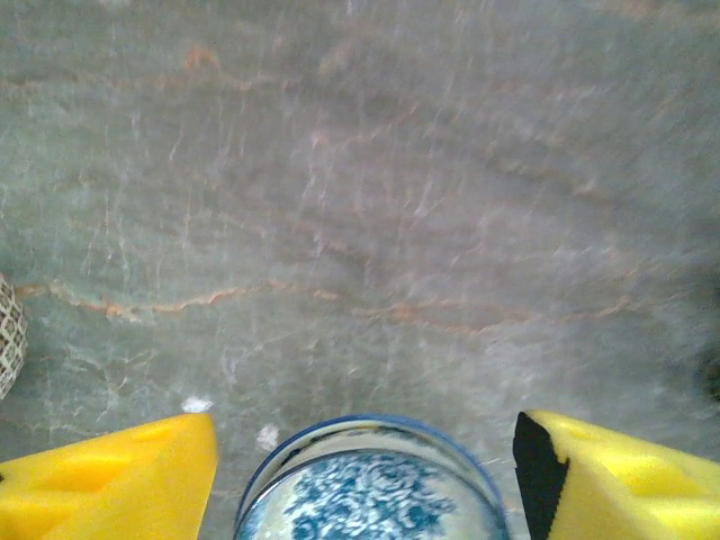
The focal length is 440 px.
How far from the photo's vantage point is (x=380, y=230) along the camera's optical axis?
0.804 feet

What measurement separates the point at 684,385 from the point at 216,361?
262 millimetres

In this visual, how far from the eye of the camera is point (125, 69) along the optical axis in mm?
245

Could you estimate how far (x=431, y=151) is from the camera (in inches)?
9.60

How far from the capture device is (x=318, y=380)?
24.7 centimetres

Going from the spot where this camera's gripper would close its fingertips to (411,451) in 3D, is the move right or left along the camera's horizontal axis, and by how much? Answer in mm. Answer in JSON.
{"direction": "right", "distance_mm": 21}

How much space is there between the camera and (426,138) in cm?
24.4

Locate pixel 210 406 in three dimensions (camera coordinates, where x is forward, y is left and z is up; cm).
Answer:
(24.8, 8.1, -7.6)

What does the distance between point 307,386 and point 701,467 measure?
0.201m

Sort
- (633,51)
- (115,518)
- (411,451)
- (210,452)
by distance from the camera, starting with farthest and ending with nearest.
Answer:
1. (633,51)
2. (411,451)
3. (210,452)
4. (115,518)

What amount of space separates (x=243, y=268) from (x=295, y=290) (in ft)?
0.103

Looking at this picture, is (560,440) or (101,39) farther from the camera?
(101,39)

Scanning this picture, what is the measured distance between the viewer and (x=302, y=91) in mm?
244

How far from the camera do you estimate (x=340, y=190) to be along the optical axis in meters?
0.245

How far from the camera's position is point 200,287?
0.247m

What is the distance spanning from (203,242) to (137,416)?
0.106 m

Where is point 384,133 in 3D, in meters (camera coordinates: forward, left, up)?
(0.244, -0.016, 0.076)

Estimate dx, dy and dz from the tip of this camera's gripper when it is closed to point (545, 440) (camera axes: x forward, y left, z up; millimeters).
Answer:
(-16, -32, 5)

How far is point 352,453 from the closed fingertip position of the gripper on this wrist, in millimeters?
87

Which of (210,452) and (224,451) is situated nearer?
(210,452)

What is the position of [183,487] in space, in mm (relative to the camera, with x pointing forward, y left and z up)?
(81, 31, -40)

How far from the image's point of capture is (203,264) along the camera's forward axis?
0.809 feet

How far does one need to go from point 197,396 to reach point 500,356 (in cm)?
17.1

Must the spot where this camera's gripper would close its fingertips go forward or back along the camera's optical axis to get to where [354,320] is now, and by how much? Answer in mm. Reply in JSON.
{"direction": "forward", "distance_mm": 153}

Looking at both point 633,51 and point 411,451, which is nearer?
point 411,451

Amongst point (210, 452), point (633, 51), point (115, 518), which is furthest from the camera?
point (633, 51)

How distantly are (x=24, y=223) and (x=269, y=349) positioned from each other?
0.156m
